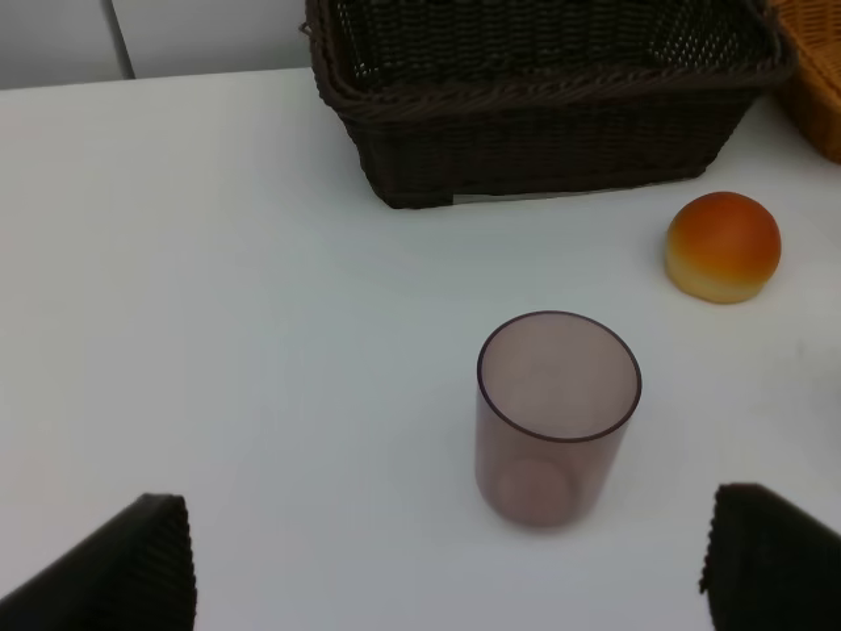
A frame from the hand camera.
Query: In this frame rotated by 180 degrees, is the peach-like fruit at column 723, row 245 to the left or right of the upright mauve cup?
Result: left
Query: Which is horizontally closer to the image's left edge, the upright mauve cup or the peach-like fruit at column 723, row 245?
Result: the upright mauve cup
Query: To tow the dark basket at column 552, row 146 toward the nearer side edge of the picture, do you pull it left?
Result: no
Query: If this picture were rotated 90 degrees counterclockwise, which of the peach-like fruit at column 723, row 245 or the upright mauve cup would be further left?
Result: the peach-like fruit
